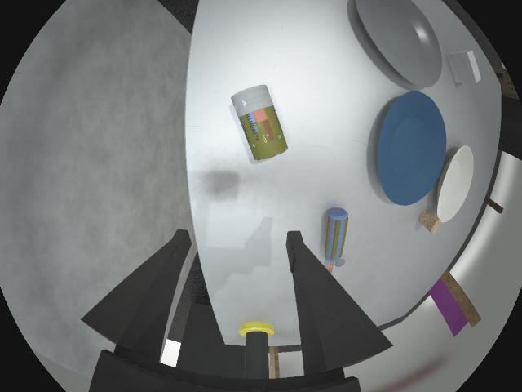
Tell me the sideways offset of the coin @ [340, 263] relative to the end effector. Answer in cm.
Approximately 15.0 centimeters to the right.
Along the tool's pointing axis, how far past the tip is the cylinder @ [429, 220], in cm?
Approximately 4.3 centimeters.
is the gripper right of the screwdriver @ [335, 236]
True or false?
false
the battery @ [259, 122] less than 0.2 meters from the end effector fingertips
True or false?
true
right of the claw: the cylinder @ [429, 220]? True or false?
true
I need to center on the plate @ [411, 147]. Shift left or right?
Right, judging by the image.
